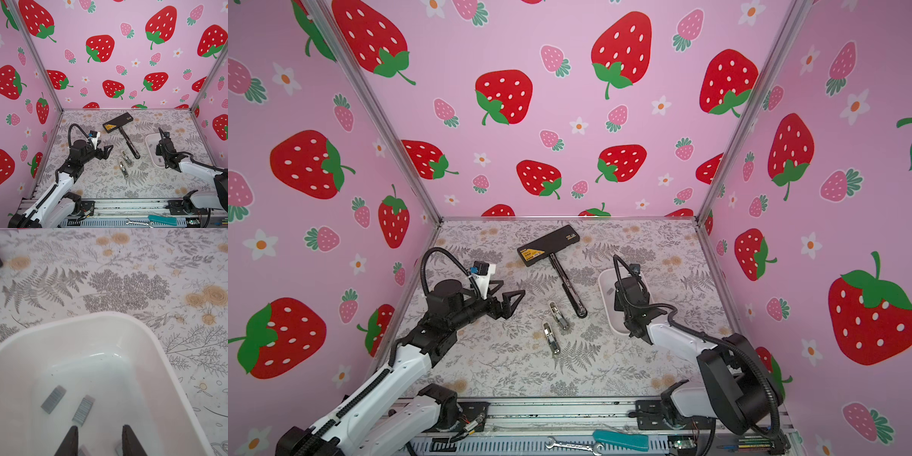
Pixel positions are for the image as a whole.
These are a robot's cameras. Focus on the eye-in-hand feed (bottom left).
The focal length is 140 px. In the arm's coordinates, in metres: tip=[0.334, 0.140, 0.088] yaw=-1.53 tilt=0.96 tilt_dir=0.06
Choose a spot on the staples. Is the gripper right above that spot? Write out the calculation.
Staples: at (53, 399)
Where the gripper would land: (100, 434)
Error right in the picture ≈ -0.054 m
Error up in the picture ≈ 0.034 m
Picture right, in the arm's axes = (cos(yaw), sin(yaw)) = (cos(-1.53), sin(-1.53)) = (0.041, -0.999)
Picture up, in the arm's axes = (-sin(yaw), cos(yaw)) = (0.999, 0.041)
Move = error right * picture right + error up * picture up = -0.054 * (0.041, -0.999) + 0.034 * (0.999, 0.041) = (0.032, 0.055) m
New position = tip + move = (0.334, 0.140) + (0.032, 0.055) = (0.366, 0.195) m
Distance to move = sqrt(0.032^2 + 0.055^2) = 0.064 m
Lined up (within 0.02 m)? 0.064 >= 0.02, so no
